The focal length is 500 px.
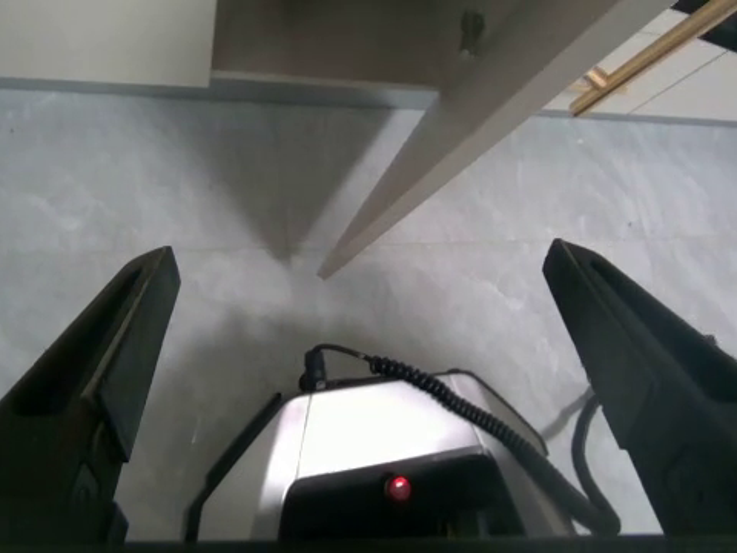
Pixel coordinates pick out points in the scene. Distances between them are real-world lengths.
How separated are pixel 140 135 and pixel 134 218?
5.09 inches

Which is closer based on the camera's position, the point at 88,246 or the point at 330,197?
the point at 88,246

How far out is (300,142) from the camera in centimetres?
83.7

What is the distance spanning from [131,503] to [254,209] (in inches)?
18.25

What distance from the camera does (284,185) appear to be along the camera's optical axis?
0.821m

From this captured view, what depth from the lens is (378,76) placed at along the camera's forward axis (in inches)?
30.21

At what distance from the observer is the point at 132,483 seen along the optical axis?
66.6 centimetres

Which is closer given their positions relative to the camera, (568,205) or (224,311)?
(224,311)

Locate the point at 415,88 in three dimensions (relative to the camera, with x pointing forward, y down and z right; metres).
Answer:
(0.788, -0.291, 0.070)

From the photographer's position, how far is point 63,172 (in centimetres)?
70.2

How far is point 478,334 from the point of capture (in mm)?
889

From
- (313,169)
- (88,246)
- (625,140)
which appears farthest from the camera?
(625,140)

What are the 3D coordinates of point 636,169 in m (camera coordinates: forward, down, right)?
(1.096, -0.223, 0.555)

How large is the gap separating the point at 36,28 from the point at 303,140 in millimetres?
407

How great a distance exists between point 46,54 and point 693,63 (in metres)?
0.921

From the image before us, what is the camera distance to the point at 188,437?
0.702 m

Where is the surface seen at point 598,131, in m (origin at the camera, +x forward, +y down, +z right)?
(1.074, -0.298, 0.467)

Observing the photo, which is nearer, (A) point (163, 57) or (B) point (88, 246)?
(A) point (163, 57)

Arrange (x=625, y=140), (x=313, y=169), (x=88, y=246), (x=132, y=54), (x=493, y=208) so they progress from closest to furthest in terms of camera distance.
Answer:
(x=132, y=54) → (x=88, y=246) → (x=313, y=169) → (x=493, y=208) → (x=625, y=140)

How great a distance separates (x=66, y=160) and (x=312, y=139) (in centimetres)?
38.0

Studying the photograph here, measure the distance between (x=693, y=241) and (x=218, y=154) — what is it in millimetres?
991

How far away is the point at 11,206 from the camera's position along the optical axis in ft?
2.201

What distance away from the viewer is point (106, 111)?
0.728 m
